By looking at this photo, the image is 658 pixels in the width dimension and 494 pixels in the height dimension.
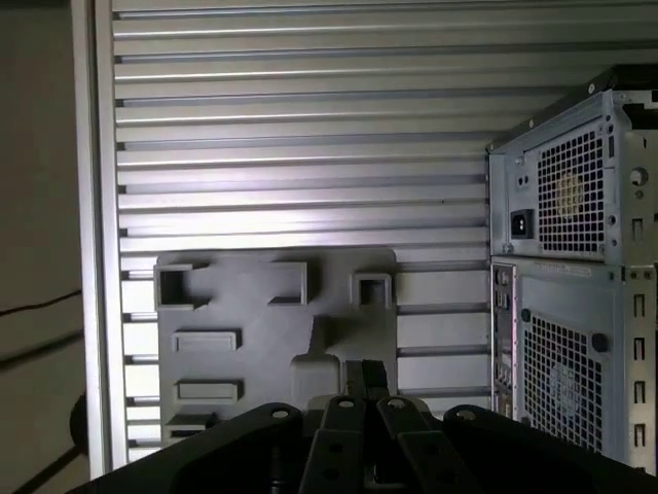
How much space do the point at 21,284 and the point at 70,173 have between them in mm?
361

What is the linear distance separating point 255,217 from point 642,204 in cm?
28.3

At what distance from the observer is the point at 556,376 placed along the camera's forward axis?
26.2 centimetres

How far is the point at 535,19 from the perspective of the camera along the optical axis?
36.5 cm

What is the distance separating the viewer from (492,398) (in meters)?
0.363

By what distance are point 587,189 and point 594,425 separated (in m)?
0.139

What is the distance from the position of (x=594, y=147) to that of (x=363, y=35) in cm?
22.3

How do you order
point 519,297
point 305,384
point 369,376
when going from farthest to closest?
point 519,297 → point 305,384 → point 369,376

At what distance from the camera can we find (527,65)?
366 millimetres

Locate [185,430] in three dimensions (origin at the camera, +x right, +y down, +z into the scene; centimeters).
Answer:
(-12.5, 15.5, 35.0)

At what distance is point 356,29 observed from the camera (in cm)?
36.7

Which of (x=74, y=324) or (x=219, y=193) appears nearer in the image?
(x=219, y=193)

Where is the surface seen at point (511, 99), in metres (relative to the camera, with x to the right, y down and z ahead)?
(0.166, -0.139, 0.368)

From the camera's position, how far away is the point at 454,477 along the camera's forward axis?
78 mm

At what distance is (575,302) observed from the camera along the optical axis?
242mm

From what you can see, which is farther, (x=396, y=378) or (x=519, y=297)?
(x=396, y=378)

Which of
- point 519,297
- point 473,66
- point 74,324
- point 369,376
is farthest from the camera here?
point 74,324

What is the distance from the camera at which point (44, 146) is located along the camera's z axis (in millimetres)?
1159

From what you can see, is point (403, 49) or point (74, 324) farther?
point (74, 324)

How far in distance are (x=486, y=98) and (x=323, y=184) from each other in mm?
168

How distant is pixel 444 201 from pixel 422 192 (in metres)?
0.022

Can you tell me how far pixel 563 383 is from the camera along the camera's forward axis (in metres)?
0.255

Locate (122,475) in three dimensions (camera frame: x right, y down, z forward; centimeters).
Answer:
(-4.2, 4.6, 8.2)
